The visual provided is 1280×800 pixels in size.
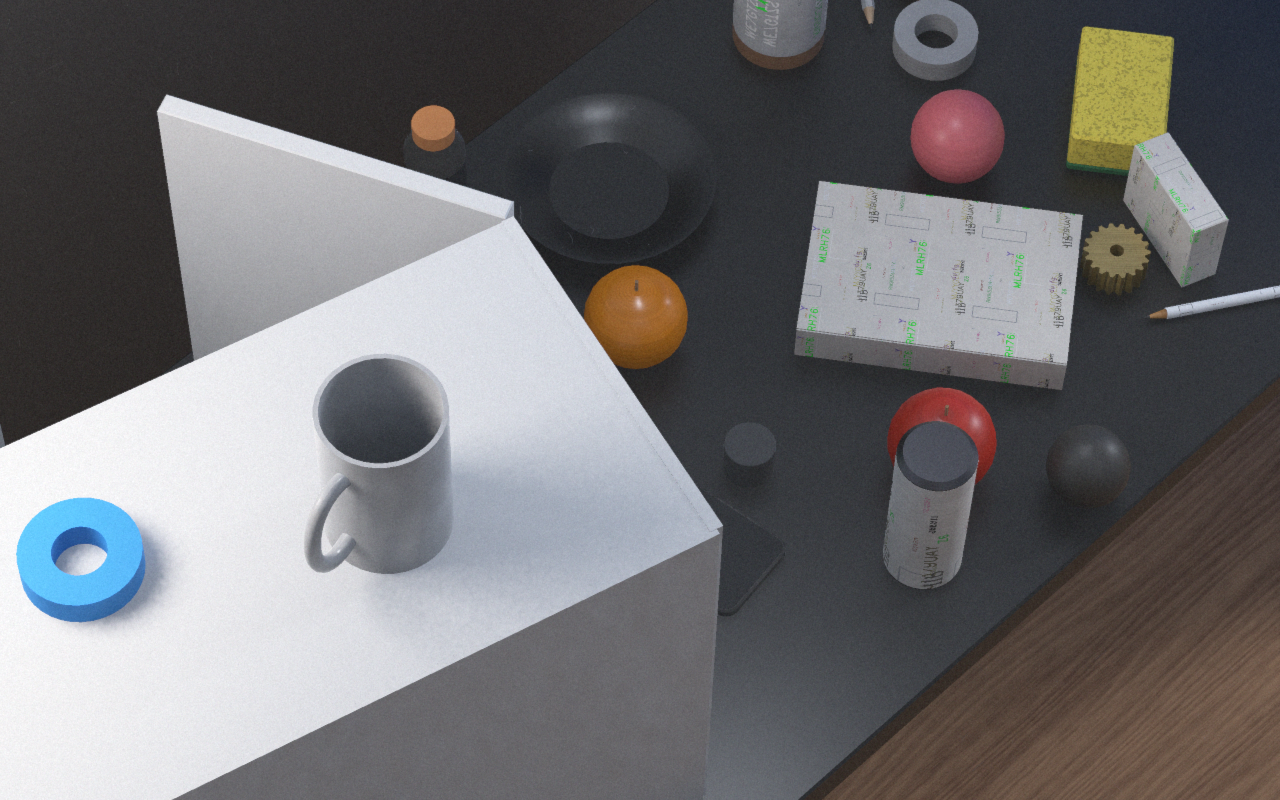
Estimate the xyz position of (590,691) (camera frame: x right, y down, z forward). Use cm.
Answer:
(-2.9, 17.2, 227.3)

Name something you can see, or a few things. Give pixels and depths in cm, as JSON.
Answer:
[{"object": "book", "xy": [939, 285], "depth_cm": 266.9}, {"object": "mug", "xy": [381, 497], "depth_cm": 211.5}]

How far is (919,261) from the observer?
268.0 cm

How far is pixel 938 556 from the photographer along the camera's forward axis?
253.3 cm

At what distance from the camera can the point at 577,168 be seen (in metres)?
2.75

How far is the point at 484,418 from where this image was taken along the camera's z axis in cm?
224.3

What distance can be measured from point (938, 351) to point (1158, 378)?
0.516ft

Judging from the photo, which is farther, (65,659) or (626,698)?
(626,698)

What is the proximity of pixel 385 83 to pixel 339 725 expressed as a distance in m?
1.15

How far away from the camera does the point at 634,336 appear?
2616 millimetres

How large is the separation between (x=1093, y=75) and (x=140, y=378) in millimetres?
894

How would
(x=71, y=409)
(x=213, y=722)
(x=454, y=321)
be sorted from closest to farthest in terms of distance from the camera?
(x=213, y=722) → (x=454, y=321) → (x=71, y=409)

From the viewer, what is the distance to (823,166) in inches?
108.78

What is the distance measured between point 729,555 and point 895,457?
0.15 metres

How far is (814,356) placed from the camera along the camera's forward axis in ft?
8.77

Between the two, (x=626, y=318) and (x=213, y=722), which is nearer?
(x=213, y=722)

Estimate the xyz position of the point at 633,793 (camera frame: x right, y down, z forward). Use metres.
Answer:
(-0.004, 0.247, 2.417)

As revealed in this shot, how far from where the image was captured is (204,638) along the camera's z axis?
7.086 ft
